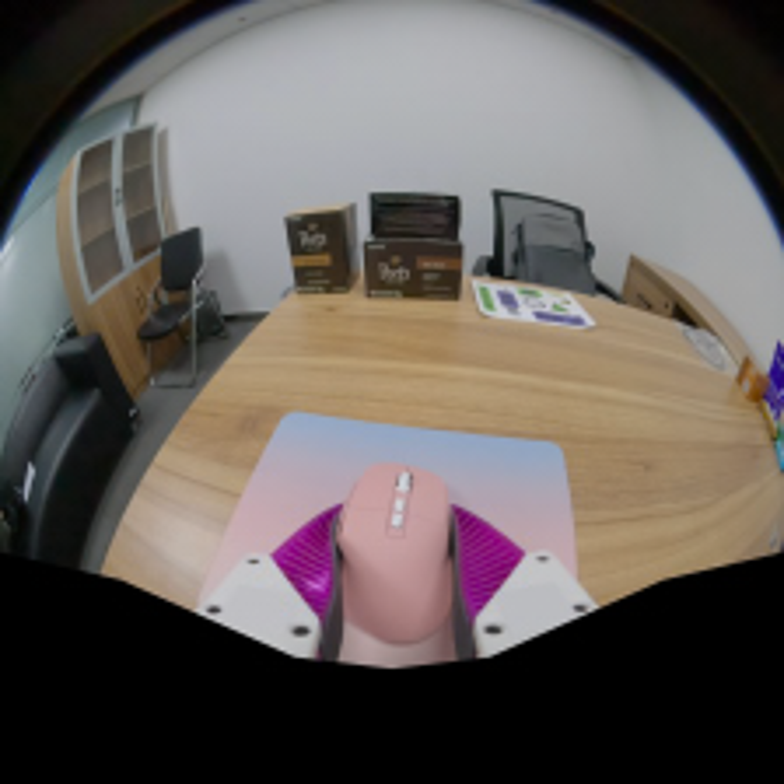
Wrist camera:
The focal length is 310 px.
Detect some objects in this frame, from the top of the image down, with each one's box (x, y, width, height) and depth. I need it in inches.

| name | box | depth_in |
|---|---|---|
| black chair | [472, 189, 151, 112] | 37.1 |
| dark brown box | [368, 192, 94, 50] | 15.5 |
| dark brown box | [284, 203, 76, 91] | 17.1 |
| black chair | [136, 228, 67, 160] | 56.2 |
| dark brown box | [364, 238, 98, 63] | 17.2 |
| white printed sheet | [472, 280, 123, 49] | 18.4 |
| blue pink mouse pad | [200, 413, 378, 189] | 9.6 |

